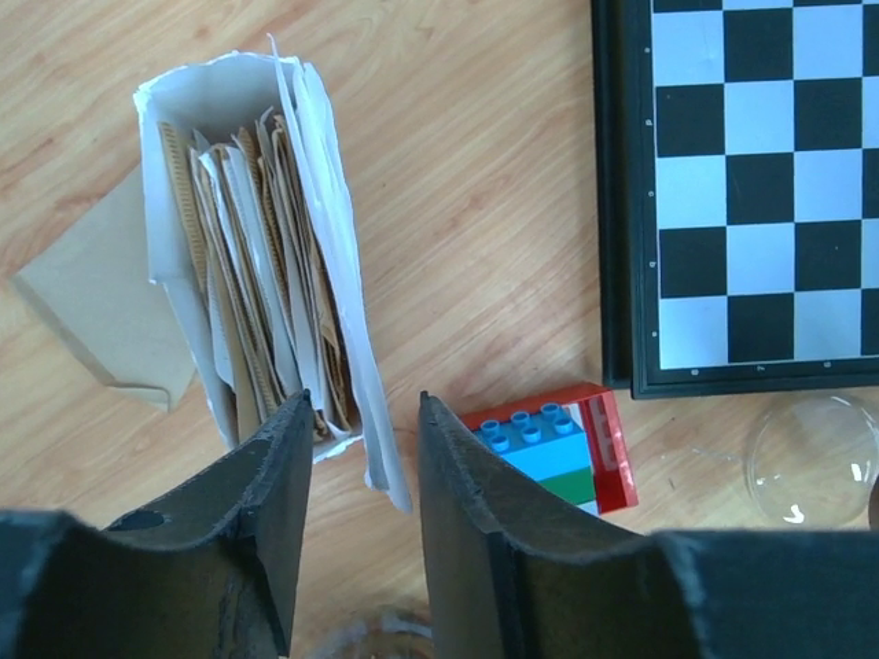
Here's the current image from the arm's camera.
finger-to-open paper box at x=250, y=247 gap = 0.092 metres.
finger-to-single brown filter at x=100, y=294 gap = 0.237 metres.
